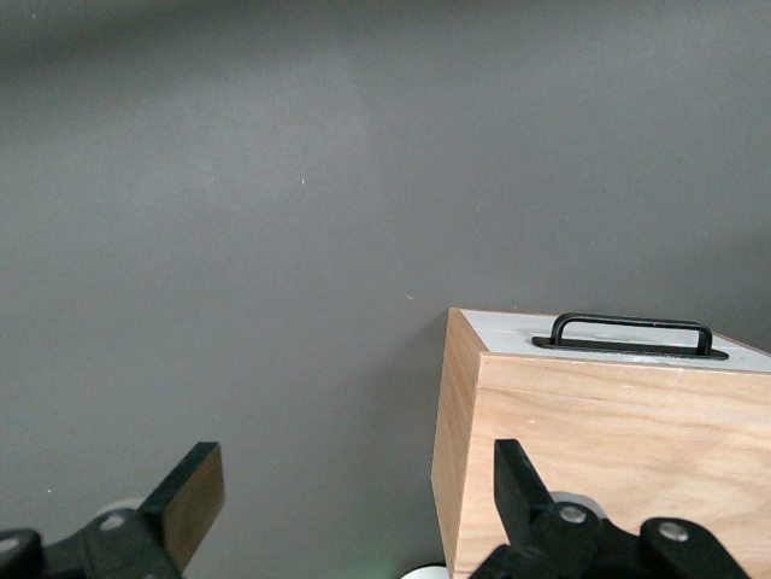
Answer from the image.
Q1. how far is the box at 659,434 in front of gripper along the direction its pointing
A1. approx. 27.1 cm

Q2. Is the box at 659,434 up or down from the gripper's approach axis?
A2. down

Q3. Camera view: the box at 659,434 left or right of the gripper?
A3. right

